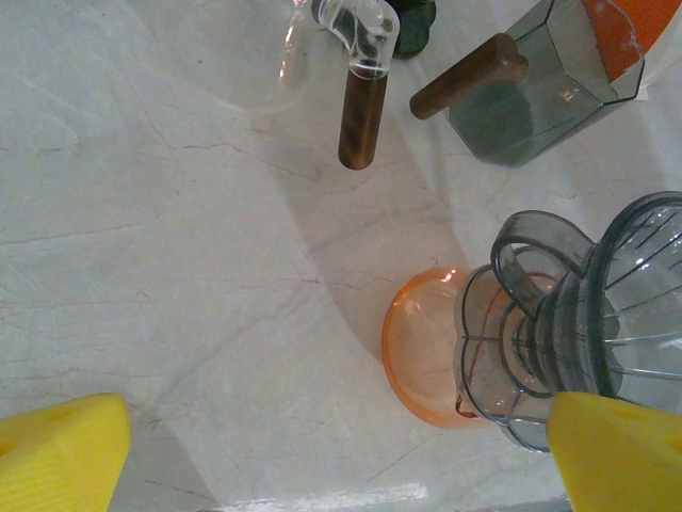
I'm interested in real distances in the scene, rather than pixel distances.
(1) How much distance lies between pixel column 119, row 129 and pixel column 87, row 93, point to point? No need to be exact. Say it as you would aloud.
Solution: three centimetres
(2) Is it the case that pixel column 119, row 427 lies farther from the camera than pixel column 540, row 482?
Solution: no
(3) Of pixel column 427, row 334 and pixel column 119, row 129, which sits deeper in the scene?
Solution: pixel column 427, row 334
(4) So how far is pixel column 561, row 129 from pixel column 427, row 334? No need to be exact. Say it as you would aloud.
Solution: sixteen centimetres
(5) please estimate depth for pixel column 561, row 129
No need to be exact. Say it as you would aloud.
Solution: twenty-seven centimetres
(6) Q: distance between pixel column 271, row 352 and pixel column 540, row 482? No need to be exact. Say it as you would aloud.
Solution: twenty-two centimetres
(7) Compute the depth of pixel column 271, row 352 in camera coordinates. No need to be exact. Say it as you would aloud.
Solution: twenty-five centimetres
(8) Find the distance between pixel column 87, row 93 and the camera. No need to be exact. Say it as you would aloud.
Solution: twenty-four centimetres
